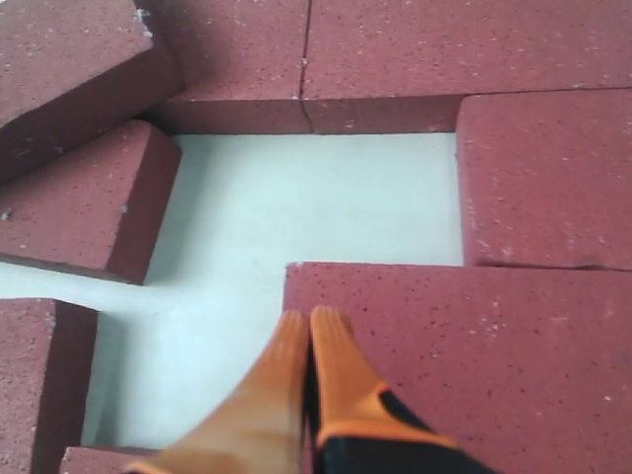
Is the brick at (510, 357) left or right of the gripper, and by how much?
10.7cm right

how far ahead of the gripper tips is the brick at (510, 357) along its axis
11.8cm

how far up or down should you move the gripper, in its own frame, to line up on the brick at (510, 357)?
9.2cm down

